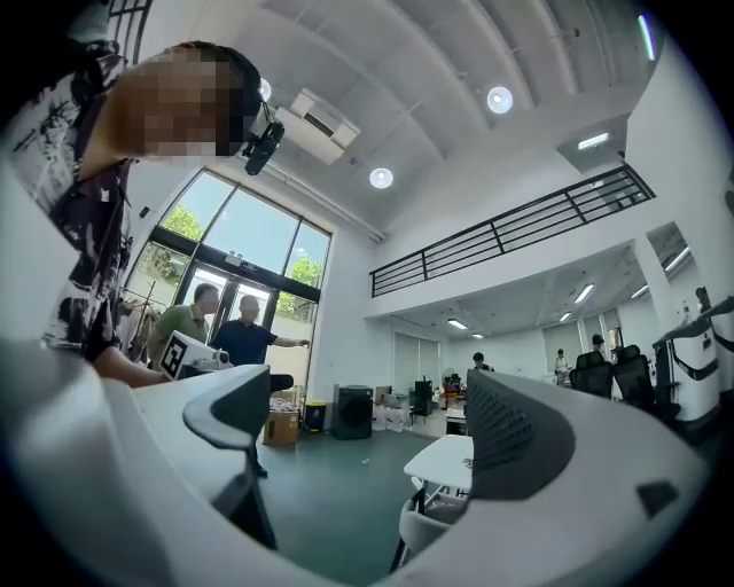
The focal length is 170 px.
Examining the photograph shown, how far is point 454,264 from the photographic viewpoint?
3246 mm

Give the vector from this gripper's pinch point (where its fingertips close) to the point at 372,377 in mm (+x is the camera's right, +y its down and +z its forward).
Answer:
(207, 2272, 4071)

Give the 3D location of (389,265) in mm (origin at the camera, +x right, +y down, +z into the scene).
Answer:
(660, -605, 4524)

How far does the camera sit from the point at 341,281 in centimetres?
427.7

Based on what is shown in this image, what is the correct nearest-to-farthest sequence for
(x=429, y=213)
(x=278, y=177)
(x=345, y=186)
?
(x=278, y=177) → (x=429, y=213) → (x=345, y=186)

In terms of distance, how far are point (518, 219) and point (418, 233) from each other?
2352 millimetres

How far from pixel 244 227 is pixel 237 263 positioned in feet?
2.93

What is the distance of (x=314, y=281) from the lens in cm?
412.2

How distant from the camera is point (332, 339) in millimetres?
3675

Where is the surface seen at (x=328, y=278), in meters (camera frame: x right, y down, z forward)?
(-0.849, -0.241, 4.035)

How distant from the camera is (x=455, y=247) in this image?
10.880 ft

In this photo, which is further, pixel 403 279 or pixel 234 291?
pixel 403 279

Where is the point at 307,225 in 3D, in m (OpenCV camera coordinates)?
(-1.512, -1.686, 4.360)

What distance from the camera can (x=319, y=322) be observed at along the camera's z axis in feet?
11.92

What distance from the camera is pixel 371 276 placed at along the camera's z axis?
5.04 metres

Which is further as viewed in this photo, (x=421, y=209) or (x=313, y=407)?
(x=421, y=209)

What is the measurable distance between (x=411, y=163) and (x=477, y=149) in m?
1.86

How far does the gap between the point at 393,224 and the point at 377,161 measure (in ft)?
6.21

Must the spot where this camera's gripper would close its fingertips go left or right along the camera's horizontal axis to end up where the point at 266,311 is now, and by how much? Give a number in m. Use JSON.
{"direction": "left", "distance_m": 1.897}

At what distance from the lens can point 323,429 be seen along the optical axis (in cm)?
263.7

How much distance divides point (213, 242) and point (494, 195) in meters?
5.77

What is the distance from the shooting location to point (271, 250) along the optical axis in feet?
11.49

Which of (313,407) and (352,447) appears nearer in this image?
(352,447)

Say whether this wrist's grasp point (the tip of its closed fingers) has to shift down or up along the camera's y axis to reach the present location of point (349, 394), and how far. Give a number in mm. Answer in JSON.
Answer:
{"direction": "down", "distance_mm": 1794}

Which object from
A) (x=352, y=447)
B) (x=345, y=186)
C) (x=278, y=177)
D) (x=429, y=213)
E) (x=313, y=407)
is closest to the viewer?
(x=352, y=447)

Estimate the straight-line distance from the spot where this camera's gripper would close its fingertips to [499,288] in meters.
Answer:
3.17

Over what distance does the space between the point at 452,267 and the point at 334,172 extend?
4145 millimetres
